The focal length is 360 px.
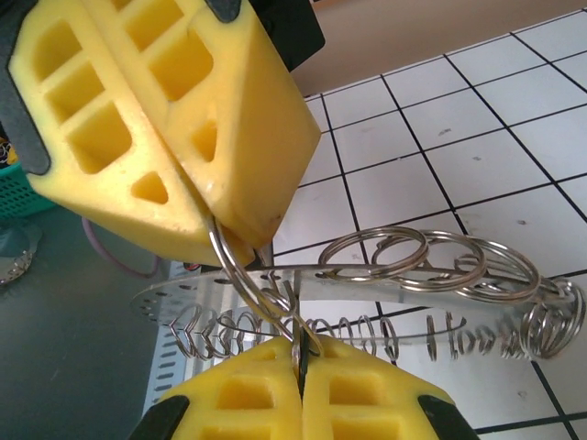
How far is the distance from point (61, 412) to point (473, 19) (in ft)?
2.55

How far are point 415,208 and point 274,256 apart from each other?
0.533ft

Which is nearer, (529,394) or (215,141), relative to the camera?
(215,141)

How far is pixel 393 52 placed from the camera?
23.98 inches

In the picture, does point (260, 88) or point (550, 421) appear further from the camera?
point (550, 421)

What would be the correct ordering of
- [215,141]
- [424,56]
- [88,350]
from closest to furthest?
[215,141], [88,350], [424,56]

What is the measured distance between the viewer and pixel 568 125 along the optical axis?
40.1 cm

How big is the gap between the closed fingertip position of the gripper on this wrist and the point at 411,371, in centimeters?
23.3

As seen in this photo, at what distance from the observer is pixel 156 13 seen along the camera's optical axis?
66 millimetres

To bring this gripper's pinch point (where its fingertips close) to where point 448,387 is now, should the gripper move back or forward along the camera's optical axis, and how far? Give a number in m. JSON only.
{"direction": "forward", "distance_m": 0.181}

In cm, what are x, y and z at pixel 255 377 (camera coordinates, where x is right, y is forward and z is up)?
(-0.7, 7.1, -3.0)

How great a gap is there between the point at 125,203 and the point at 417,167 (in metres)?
0.41

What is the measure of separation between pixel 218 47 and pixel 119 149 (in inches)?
1.09

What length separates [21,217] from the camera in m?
0.61

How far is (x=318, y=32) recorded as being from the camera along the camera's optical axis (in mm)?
124

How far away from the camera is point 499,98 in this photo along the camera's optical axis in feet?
1.52

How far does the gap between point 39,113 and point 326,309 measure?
0.31 metres

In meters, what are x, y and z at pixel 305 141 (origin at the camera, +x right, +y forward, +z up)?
(0.003, 0.075, 0.017)

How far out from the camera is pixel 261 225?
0.06 m

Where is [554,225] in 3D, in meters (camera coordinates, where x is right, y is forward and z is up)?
(0.241, 0.331, -0.001)

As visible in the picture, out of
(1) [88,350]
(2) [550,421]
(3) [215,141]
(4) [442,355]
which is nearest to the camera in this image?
(3) [215,141]

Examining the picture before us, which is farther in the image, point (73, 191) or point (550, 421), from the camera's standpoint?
point (550, 421)

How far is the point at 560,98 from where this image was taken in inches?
16.93

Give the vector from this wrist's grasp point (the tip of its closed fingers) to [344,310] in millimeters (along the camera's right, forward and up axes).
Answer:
(46, 248, -47)

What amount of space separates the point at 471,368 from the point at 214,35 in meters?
0.30

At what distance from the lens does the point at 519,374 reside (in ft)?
0.87

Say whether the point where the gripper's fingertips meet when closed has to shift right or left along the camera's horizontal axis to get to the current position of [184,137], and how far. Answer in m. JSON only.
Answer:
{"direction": "left", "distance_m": 0.019}
